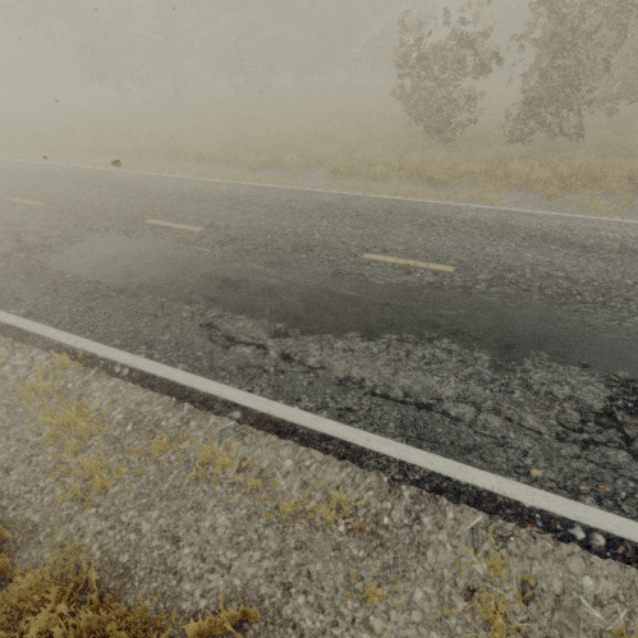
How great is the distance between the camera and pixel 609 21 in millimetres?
11211

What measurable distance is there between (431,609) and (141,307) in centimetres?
512

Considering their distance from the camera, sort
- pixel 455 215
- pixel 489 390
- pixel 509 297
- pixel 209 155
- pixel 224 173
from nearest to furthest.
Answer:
pixel 489 390, pixel 509 297, pixel 455 215, pixel 224 173, pixel 209 155

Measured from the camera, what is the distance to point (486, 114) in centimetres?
1845

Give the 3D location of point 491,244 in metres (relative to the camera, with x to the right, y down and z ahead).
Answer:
(3.04, -1.31, 7.34)

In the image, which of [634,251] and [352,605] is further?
[634,251]

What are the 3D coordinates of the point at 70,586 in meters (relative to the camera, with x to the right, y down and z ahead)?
(-1.71, 1.84, 2.76)

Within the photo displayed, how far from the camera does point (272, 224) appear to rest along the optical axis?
846 cm

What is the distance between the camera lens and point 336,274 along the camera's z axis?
656 cm

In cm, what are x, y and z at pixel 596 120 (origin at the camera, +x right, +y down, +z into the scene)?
(1184, -849, 1794)

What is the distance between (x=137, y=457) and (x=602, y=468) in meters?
4.31

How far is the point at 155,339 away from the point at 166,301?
3.01ft

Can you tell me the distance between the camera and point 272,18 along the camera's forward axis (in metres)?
24.9

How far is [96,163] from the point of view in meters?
15.0

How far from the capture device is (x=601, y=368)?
181 inches

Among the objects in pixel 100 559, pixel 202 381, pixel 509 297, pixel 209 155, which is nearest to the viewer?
pixel 100 559

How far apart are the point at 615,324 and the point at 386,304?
2827mm

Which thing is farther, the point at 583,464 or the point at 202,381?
the point at 202,381

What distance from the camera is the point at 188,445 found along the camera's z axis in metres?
4.08

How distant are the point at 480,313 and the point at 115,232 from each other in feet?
23.6

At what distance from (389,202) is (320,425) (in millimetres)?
6880

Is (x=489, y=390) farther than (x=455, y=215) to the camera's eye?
No

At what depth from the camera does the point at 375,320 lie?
18.0 feet
